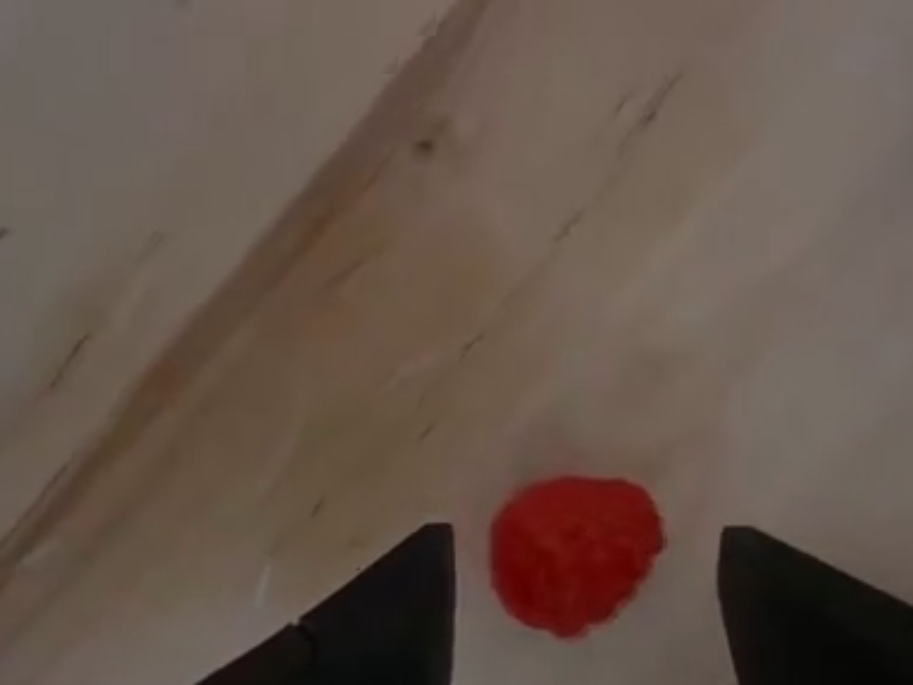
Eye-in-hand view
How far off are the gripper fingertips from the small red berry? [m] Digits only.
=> 0.003
